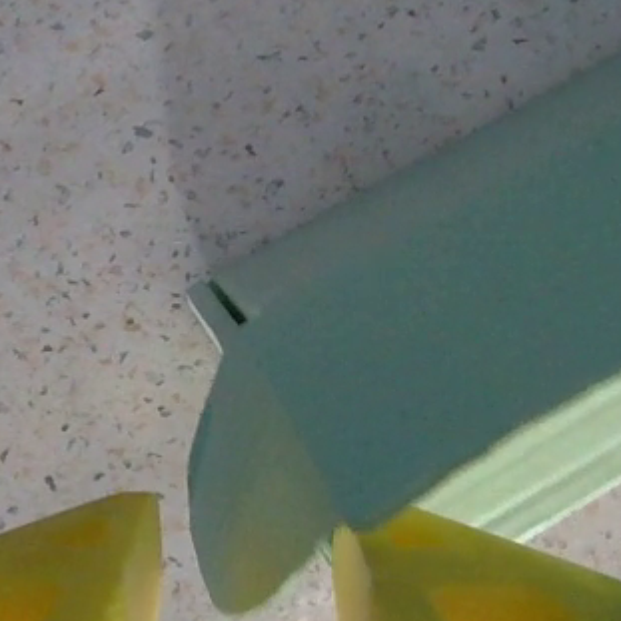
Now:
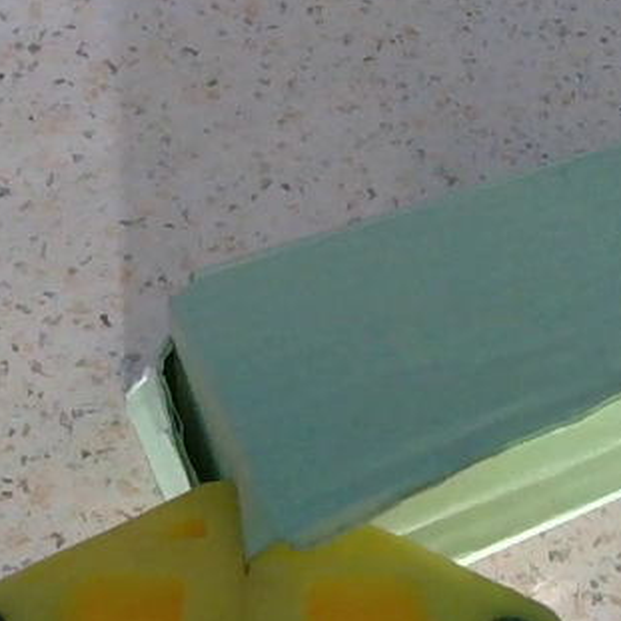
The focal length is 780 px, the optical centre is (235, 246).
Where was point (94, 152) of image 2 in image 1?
out of view
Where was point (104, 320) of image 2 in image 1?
[249, 150]
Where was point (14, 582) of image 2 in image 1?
on the gripper
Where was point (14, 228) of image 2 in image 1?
[161, 69]
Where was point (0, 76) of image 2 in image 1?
out of view
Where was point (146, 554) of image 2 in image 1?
on the gripper
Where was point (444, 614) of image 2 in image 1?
on the gripper
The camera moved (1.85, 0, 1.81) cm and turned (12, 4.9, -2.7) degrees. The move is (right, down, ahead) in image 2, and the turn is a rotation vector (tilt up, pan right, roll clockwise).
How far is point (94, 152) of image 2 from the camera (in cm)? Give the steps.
In image 1: out of view, so can't triangulate
Estimated depth ≈ 20.4 cm
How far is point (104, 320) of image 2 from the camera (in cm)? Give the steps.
In image 1: (249, 150)
Lens distortion: small
Corrected for the turn = (249, 150) rotated by (-12, -4.9, 2.7) degrees = (183, 313)
Disparity in x = 183 - 104 = 79 px
Pixels from centre = 183 - 235 = -52 px
Depth = (focal length * move right - pixels from centre * move ahead) / disparity = (780 * 1.85 - (-52) * 1.81) / 79 = (1443 - (-94.12)) / 79 = 1537.12 / 79 = 19.5 cm
